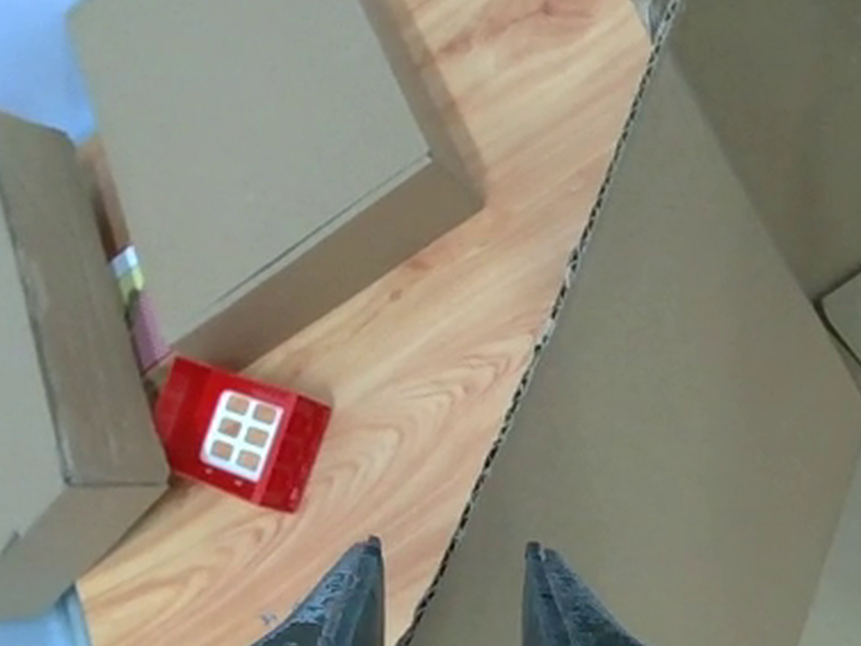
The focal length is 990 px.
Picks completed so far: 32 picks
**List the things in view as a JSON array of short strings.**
["cardboard boxes", "large cardboard sheet or flap", "red block-like piece with white grid", "narrow multicoloured object", "wood-grain surface", "dark gripper fingers"]

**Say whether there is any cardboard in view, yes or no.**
Yes, there is cardboard.

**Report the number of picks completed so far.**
32 picks

**How about the red block at x=243, y=434, does it exceed 26 millimetres across? Yes or no?**
Yes.

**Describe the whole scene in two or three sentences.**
Several brown cardboard boxes or pieces sit on and around a surface with a light wood-grain pattern. A red block-like toy piece with a white window-like grid lies near the boxes on the left, with a narrow multicoloured object partly hidden between them. Two dark gripper fingers show at the bottom edge.

